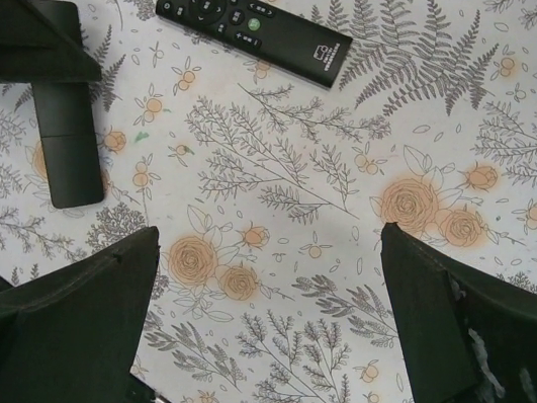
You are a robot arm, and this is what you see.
Input: How far must you still advance to be level with the slim black remote control @ (303, 47)? Roughly is fine. Spell it out.
Output: Eighteen centimetres
Input: what sideways move puts the gripper in line with the slim black remote control @ (303, 47)? Roughly is fine. Spell it out.
Output: Right two centimetres
